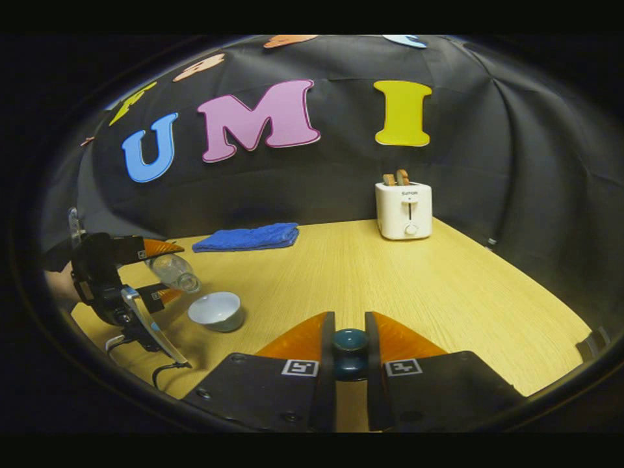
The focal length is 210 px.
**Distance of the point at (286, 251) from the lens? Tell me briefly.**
I'd estimate 53.6 centimetres.

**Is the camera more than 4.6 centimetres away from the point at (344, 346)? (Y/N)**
Y

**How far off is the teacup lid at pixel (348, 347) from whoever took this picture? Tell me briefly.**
9.3 centimetres or so.

